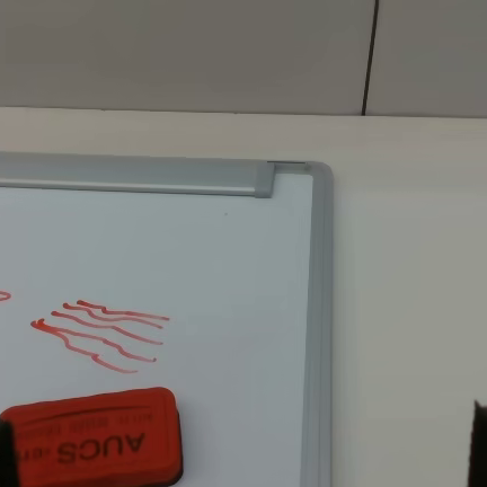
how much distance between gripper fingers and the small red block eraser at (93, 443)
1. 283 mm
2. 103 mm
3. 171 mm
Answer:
1
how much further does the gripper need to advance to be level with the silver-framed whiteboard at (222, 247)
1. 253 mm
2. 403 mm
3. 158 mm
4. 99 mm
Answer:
2
